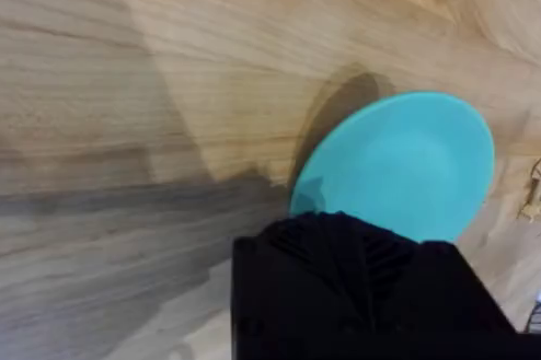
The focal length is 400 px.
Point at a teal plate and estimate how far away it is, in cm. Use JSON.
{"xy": [396, 171], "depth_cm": 17.7}
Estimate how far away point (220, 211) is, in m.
0.172
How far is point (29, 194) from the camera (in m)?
0.118
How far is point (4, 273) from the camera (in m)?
0.121
